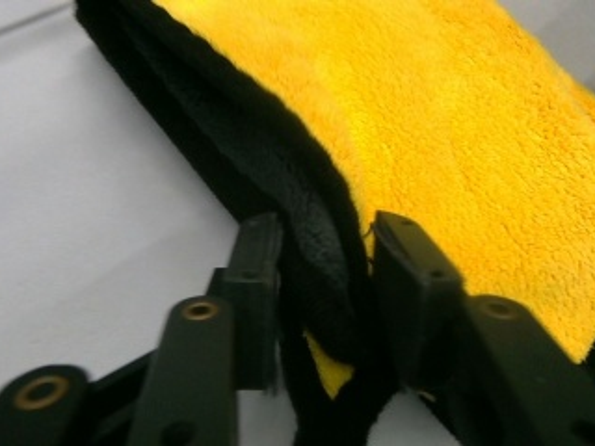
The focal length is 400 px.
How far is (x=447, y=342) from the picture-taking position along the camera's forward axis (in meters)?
0.074

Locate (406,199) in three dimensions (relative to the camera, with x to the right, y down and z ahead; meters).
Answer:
(0.030, -0.006, 0.113)

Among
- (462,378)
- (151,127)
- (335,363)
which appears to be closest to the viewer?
(462,378)

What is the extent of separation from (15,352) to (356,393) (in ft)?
0.298

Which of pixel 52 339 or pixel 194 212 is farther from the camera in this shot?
pixel 194 212

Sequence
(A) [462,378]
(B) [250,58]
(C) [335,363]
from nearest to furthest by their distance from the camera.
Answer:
(A) [462,378]
(C) [335,363]
(B) [250,58]

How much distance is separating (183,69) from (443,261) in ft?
0.303

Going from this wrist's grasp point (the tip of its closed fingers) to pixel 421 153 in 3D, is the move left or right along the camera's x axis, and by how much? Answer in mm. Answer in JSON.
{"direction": "right", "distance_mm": 31}

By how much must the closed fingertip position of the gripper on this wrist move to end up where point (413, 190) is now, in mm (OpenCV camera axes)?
(26, -16, 3)

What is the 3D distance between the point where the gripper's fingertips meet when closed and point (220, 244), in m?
0.034

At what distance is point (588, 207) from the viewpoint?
0.401 ft

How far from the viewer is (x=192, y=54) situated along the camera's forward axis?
108 mm

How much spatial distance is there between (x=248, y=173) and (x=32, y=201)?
7.3cm

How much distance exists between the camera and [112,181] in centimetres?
13.1

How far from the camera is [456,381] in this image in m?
0.071

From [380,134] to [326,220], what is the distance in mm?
41

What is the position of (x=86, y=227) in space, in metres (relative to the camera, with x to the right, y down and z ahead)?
(-0.066, 0.001, 0.123)

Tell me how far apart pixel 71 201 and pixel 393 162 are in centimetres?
10.1

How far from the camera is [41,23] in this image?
0.153 m

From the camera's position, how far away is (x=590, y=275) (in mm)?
111

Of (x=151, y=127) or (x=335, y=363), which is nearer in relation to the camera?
(x=335, y=363)

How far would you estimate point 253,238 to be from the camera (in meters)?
0.087

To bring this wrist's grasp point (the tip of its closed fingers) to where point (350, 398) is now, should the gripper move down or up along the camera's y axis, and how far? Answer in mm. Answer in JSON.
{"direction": "down", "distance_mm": 33}

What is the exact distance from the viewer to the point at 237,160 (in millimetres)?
111

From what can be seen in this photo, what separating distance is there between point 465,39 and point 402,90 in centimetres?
4.6

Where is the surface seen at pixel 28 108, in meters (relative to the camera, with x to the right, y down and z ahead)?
(-0.095, -0.040, 0.137)

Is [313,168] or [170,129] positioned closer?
[313,168]
